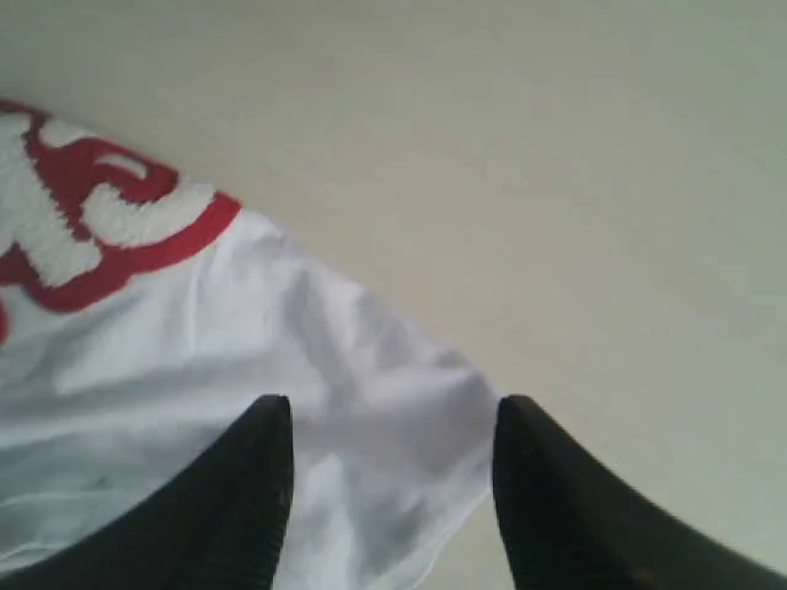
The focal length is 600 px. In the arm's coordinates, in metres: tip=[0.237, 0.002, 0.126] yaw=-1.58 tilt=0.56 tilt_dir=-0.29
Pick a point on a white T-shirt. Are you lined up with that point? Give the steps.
White T-shirt: at (370, 407)
Going straight down, the gripper lands at: (329, 406)
Offset right in the image ≈ 0.018 m
Offset up in the image ≈ 0.000 m
Image right, in the arm's axes = (cos(yaw), sin(yaw)) = (cos(-1.58), sin(-1.58)) = (-0.009, -1.000)
Image up, in the arm's axes = (-sin(yaw), cos(yaw)) = (1.000, -0.009)
Move = offset right · image right + offset up · image up = 0.018 · (-0.009, -1.000) + 0.000 · (1.000, -0.009) = (0.000, -0.018) m
Target = tip + move = (0.237, 0.002) + (0.000, -0.018) = (0.237, -0.016) m
Length of the move = √(0.000² + (-0.018)²) = 0.018 m
Lined up (within 0.02 m)? 0.018 < 0.02, so yes
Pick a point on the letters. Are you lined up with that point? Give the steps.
Letters: at (86, 221)
Going straight down, the gripper lands at: (329, 406)
Offset right in the image ≈ -0.101 m
Offset up in the image ≈ 0.073 m
Image right, in the arm's axes = (cos(yaw), sin(yaw)) = (cos(-1.58), sin(-1.58)) = (-0.009, -1.000)
Image up, in the arm's axes = (-sin(yaw), cos(yaw)) = (1.000, -0.009)
Move = offset right · image right + offset up · image up = -0.101 · (-0.009, -1.000) + 0.073 · (1.000, -0.009) = (0.074, 0.100) m
Target = tip + move = (0.237, 0.002) + (0.074, 0.100) = (0.311, 0.102) m
Length of the move = √(0.074² + 0.100²) = 0.124 m
Lined up (within 0.02 m)? 0.124 ≥ 0.02, so no
